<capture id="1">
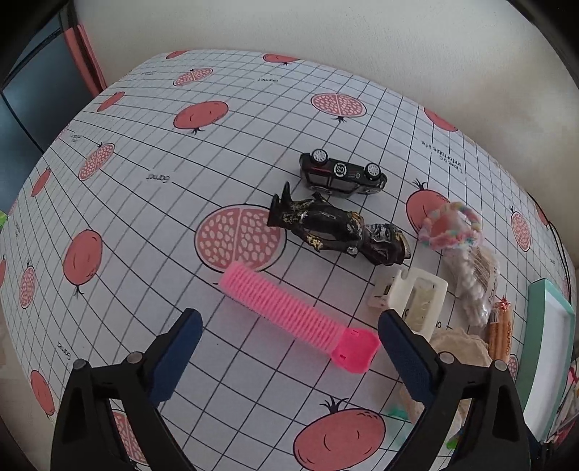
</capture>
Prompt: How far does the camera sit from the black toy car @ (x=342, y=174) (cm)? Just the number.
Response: 16.0

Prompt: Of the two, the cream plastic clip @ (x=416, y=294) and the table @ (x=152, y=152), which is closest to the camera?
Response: cream plastic clip

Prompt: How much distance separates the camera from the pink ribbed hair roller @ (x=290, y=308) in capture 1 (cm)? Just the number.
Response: 13.1

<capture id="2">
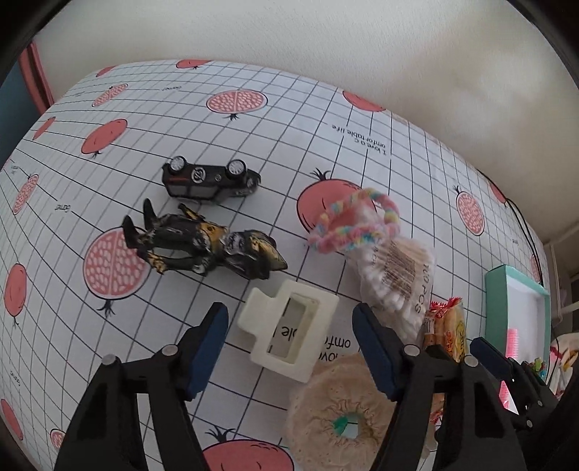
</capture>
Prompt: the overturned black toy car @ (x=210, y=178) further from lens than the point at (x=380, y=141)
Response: No

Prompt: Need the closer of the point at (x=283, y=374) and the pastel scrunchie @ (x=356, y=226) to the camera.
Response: point at (x=283, y=374)

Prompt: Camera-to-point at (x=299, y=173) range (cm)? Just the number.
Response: 18.5

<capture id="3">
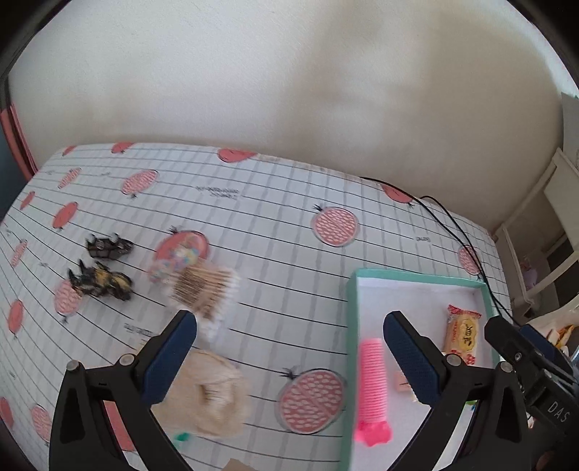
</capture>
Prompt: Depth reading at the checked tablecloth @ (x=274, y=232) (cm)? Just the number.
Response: 27.4

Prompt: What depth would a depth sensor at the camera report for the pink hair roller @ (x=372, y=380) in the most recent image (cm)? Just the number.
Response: 16.4

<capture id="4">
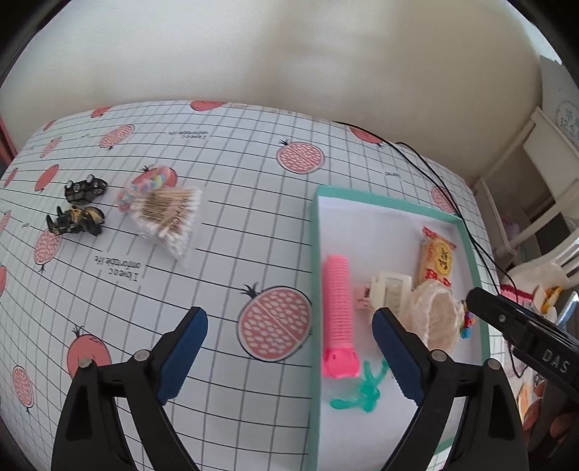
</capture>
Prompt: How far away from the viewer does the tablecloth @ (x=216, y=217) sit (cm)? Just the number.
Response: 22.3

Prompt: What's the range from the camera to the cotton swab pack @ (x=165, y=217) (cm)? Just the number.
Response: 17.9

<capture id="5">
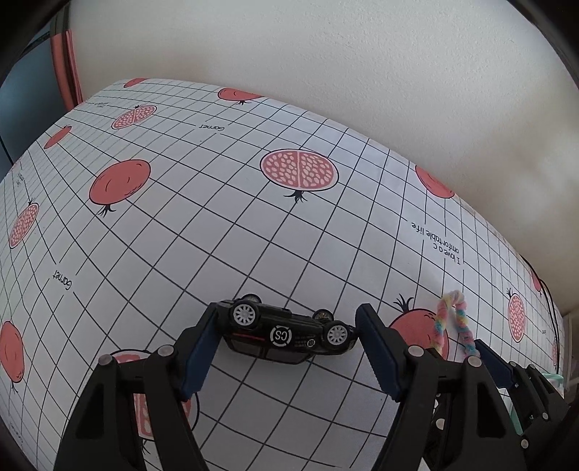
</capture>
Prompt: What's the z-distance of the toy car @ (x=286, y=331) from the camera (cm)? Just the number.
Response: 9.4

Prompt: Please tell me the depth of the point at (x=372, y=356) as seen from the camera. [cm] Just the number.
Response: 8.6

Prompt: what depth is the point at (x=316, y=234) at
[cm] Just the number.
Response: 16.2

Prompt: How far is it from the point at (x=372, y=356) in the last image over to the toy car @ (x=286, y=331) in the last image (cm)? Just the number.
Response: 4.1

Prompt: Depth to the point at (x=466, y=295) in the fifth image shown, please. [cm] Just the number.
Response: 15.8

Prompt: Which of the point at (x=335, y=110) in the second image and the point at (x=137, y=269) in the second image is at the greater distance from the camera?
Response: point at (x=335, y=110) in the second image

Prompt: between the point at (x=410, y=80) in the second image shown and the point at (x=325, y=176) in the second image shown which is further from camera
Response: point at (x=410, y=80) in the second image shown

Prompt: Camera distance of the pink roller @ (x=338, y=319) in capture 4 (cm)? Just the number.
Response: 16.9

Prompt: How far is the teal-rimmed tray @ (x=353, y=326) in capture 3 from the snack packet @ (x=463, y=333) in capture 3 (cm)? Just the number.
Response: 14.8

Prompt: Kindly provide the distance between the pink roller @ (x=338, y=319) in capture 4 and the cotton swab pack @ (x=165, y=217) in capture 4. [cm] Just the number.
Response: 17.5

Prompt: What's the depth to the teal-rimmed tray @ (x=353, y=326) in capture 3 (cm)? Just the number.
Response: 19.9

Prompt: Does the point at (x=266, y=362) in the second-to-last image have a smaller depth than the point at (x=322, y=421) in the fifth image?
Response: No

